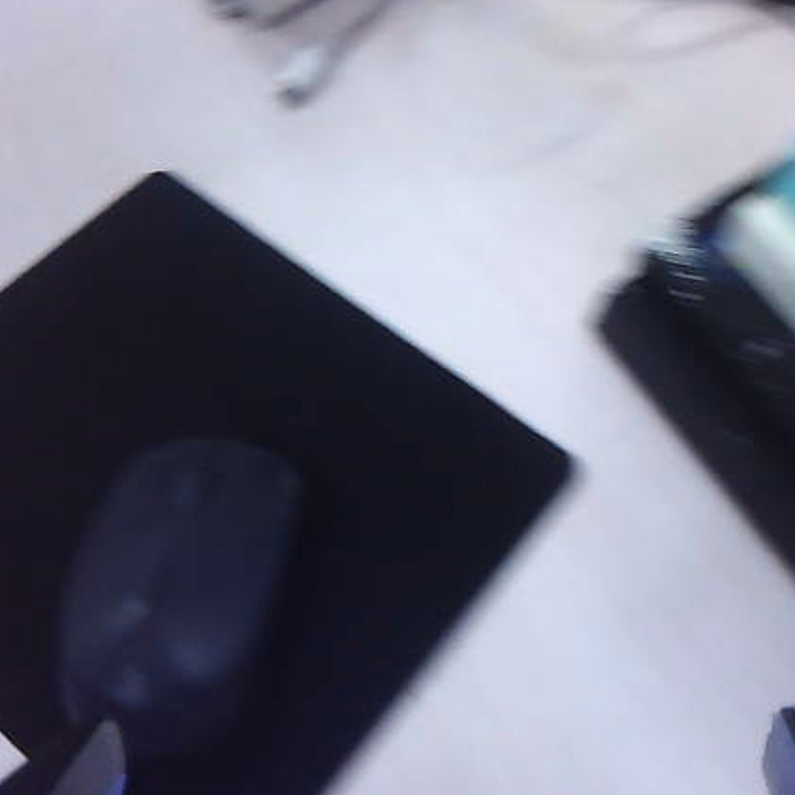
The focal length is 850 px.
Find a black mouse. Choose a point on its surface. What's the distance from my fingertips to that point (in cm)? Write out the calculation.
Where the fingertips would meet: at (443, 713), depth ≈ 9.6 cm
Black mouse: at (177, 572), depth ≈ 25.0 cm
Forward = object depth - fingertip depth = 25.0 - 9.6 = 15.4 cm
Right of the fingertips ≈ -9.2 cm
Down from the fingertips ≈ 1.9 cm
Straight-line distance = √(forward² + right² + down²) = √(15.4² + (-9.2)² + 1.9²) = 18.0 cm
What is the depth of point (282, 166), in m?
0.37
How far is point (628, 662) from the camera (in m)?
0.28
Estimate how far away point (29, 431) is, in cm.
30.5
